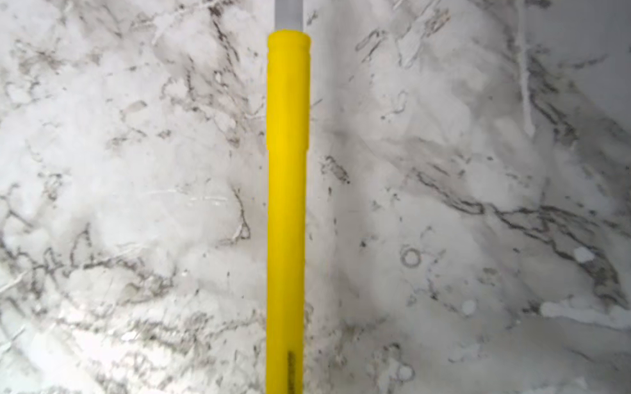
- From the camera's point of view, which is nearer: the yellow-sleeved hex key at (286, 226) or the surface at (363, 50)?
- It's the yellow-sleeved hex key at (286, 226).
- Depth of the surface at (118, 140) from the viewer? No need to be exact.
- It's roughly 12 cm from the lens.
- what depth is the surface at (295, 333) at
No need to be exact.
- Close to 9 cm.
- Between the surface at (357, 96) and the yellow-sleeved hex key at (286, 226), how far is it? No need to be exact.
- About 5 cm apart.
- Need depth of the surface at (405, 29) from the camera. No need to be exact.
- It's about 12 cm away.
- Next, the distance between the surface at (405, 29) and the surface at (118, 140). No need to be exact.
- They're about 9 cm apart.
